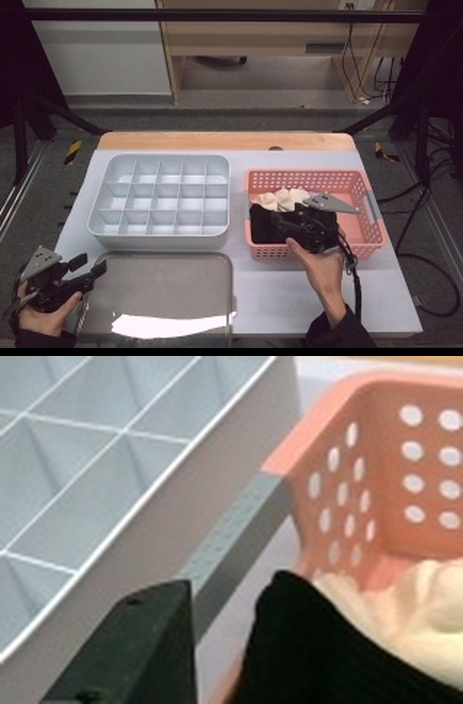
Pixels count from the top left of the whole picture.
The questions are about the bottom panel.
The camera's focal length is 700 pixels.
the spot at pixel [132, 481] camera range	0.32 m
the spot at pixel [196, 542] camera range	0.27 m
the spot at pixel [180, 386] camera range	0.34 m
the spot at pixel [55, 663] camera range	0.21 m
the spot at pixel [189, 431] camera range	0.36 m
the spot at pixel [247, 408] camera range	0.28 m
